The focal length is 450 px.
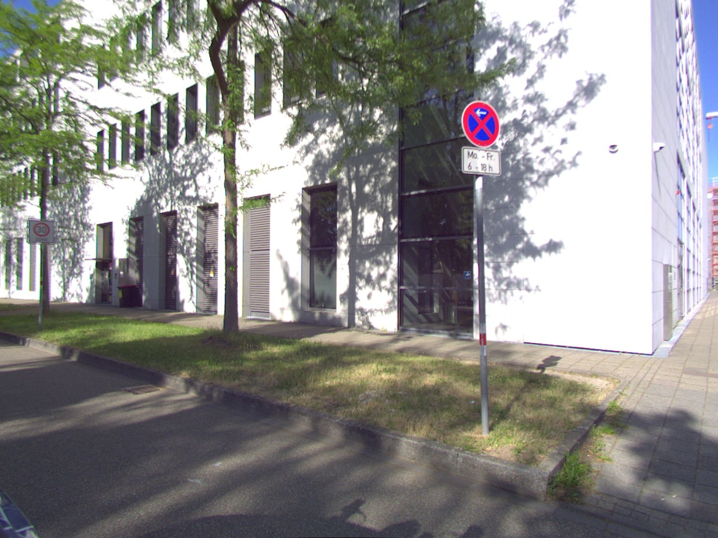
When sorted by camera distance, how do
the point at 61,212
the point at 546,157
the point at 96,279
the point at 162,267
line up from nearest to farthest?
the point at 546,157
the point at 162,267
the point at 96,279
the point at 61,212

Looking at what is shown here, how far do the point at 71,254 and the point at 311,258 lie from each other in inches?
765

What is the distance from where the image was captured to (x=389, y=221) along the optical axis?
1201 cm

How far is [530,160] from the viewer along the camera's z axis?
9.78 metres

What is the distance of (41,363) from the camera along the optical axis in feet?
26.7

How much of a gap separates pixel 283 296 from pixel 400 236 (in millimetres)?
4734

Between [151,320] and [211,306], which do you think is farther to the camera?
[211,306]

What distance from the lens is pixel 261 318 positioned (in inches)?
616

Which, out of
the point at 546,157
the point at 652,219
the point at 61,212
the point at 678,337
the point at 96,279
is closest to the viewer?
the point at 652,219

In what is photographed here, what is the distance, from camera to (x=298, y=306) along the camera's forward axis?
555 inches

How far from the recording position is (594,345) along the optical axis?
895 centimetres

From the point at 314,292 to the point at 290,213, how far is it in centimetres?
260

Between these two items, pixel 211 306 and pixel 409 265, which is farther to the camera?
pixel 211 306

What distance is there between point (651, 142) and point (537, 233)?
8.29 ft

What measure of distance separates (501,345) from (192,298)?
508 inches

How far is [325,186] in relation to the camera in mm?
13822

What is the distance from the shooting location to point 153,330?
38.2 ft

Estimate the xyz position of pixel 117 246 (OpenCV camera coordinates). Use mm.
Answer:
(-12199, -1095, 22145)

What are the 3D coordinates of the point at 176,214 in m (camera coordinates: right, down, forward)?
(-7.94, -2.30, 19.16)

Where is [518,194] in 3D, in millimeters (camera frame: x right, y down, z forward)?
(3480, -1579, 9899)

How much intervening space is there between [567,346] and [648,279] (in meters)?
1.90

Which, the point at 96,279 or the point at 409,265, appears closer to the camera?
the point at 409,265

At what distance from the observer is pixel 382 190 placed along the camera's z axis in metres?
12.2
